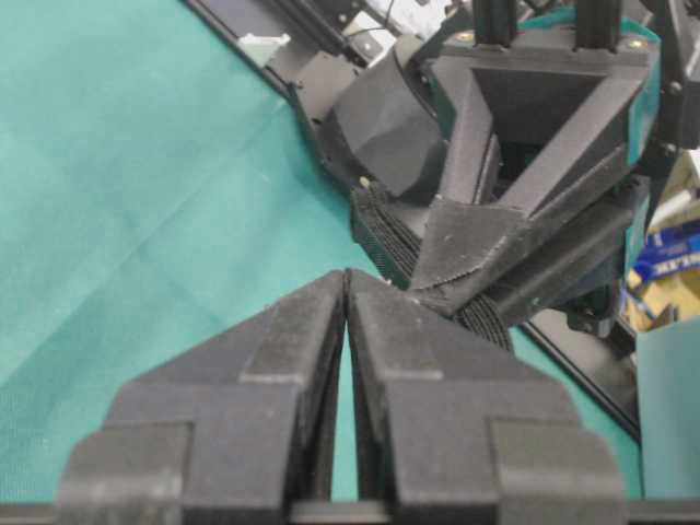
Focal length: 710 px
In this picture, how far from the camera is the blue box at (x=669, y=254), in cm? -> Looks like 260.8 cm.
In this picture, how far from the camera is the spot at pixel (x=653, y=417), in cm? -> Looks like 70.0 cm.
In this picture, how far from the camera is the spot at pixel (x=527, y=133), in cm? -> Looks like 22.1 cm.
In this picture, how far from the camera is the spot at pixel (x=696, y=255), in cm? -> Looks like 254.0 cm.
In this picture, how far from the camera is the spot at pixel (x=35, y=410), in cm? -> Looks like 30.1 cm.
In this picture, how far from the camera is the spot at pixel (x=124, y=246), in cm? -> Looks like 38.7 cm.
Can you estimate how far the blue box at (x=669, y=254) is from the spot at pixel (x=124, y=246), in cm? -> It's about 258.2 cm.
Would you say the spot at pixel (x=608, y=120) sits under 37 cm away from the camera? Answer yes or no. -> yes
